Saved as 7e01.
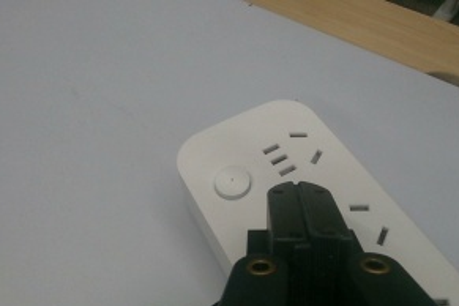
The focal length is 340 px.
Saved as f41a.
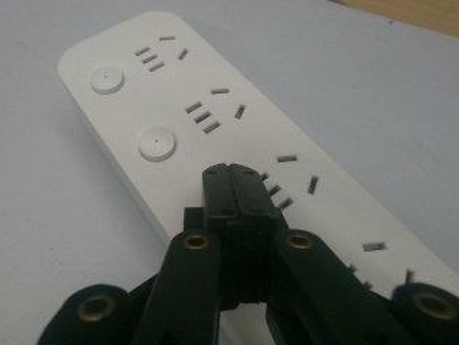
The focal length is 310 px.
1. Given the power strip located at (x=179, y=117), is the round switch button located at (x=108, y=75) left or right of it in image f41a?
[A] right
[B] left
B
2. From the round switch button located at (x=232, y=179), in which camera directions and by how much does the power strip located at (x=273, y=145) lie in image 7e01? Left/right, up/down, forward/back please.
right: 1.7 cm, then up: 1.4 cm, then forward: 1.0 cm
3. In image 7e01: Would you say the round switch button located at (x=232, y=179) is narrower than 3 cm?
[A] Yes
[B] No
A
